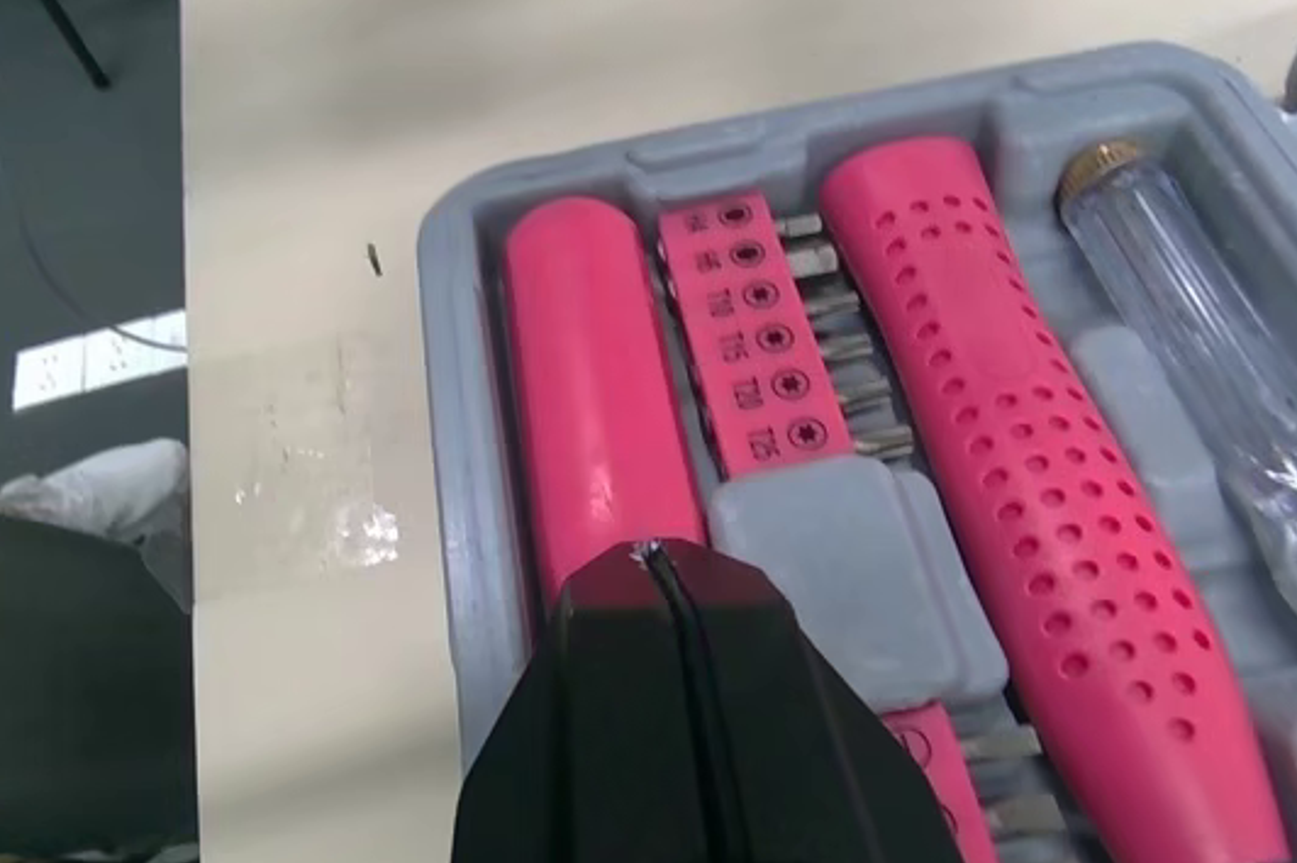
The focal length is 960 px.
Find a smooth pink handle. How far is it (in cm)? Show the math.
Pixel: (1122, 676)
Edges: (967, 555), (1135, 477)
Apparent size = sqrt((1135 - 967)^2 + (555 - 477)^2) = 185 px
Actual size ≈ 2.1 cm
Distance from the camera = focal length * actual size / apparent size = 960 * 2.1 / 185 = 10.9 cm
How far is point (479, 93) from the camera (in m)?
0.188
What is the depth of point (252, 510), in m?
0.149
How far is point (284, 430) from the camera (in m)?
0.156
